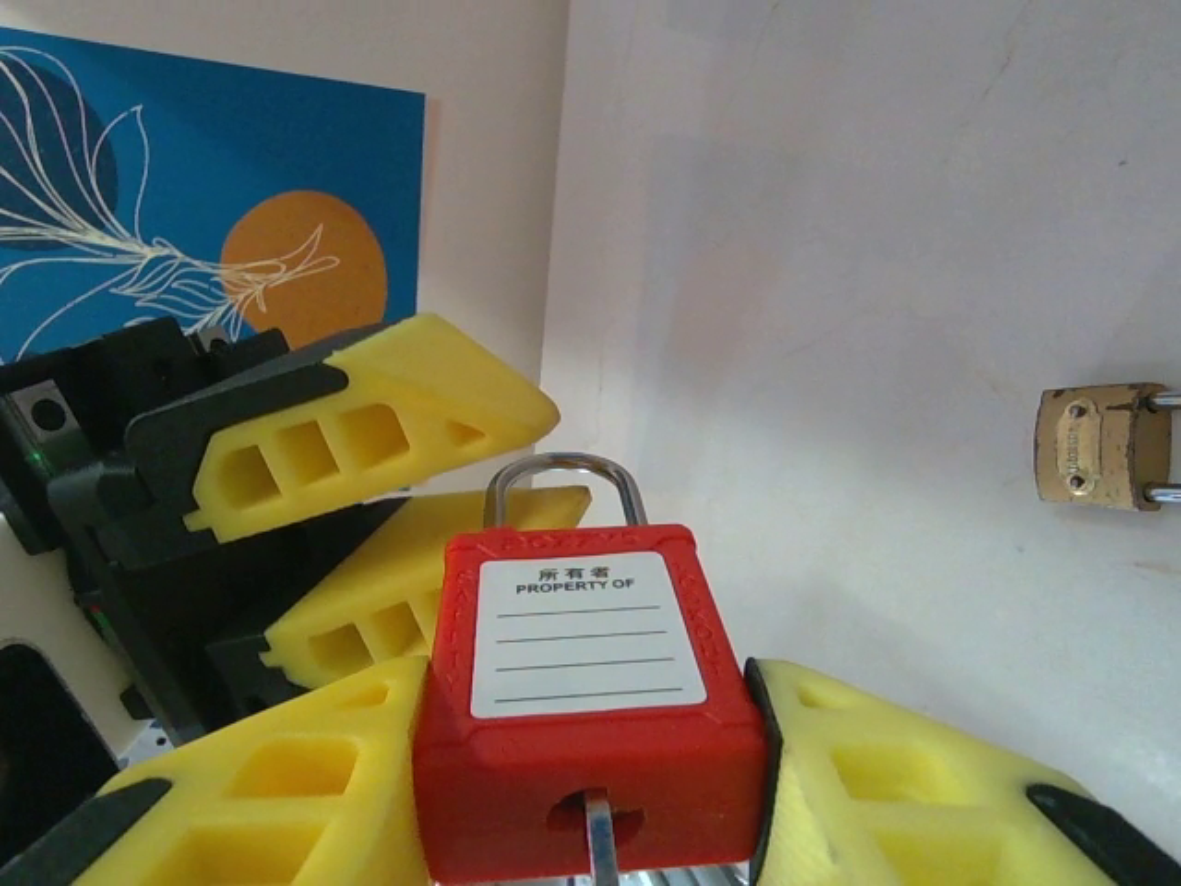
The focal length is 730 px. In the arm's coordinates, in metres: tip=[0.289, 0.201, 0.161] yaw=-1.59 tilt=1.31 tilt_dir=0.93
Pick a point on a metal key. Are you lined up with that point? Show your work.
Metal key: at (596, 835)
Spot straight below the gripper: right of the image
Offset right in the image: about 0.018 m, after correcting for the viewing angle (in raw pixels, the point is left of the landing spot)
Offset up in the image: about -0.009 m
Image right, in the arm's axes = (cos(yaw), sin(yaw)) = (cos(-1.59), sin(-1.59)) = (-0.019, -1.000)
Image up, in the arm's axes = (-sin(yaw), cos(yaw)) = (1.000, -0.019)
Move = offset right * image right + offset up * image up = 0.018 * (-0.019, -1.000) + (-0.009) * (1.000, -0.019) = (-0.009, -0.018) m
New position = tip + move = (0.289, 0.201) + (-0.009, -0.018) = (0.280, 0.183) m
Distance to move = sqrt((-0.009)^2 + (-0.018)^2) = 0.02012 m
Lined up (within 0.02 m)? 0.02012 >= 0.02, so no
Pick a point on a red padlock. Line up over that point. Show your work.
Red padlock: at (587, 739)
Spot straight below the gripper: right of the image
Offset right in the image: about 0.017 m, after correcting for the viewing angle (in raw pixels, the point is left of the landing spot)
Offset up in the image: about 0.000 m
Image right, in the arm's axes = (cos(yaw), sin(yaw)) = (cos(-1.59), sin(-1.59)) = (-0.019, -1.000)
Image up, in the arm's axes = (-sin(yaw), cos(yaw)) = (1.000, -0.019)
Move = offset right * image right + offset up * image up = 0.017 * (-0.019, -1.000) + 0.000 * (1.000, -0.019) = (0.000, -0.017) m
New position = tip + move = (0.289, 0.201) + (0.000, -0.017) = (0.289, 0.184) m
Distance to move = sqrt(0.000^2 + (-0.017)^2) = 0.017 m
Lined up before moving (within 0.02 m)? 0.017 < 0.02, so yes
